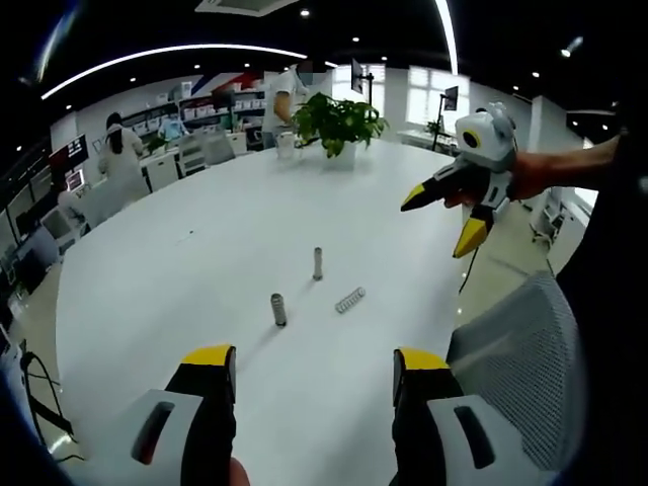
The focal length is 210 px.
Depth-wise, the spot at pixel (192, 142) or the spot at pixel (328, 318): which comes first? spot at pixel (328, 318)
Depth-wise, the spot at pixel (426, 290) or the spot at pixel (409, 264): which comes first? spot at pixel (426, 290)
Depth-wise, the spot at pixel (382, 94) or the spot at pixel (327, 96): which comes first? spot at pixel (327, 96)
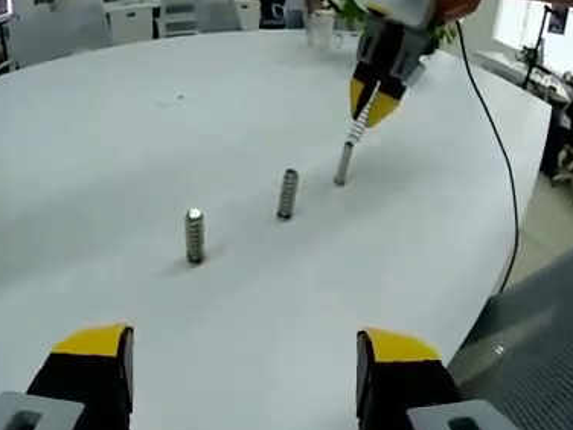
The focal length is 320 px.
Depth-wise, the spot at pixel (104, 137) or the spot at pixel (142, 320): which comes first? spot at pixel (142, 320)
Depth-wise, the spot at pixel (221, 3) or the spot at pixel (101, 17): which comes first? spot at pixel (101, 17)
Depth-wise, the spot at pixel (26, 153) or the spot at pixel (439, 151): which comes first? spot at pixel (26, 153)
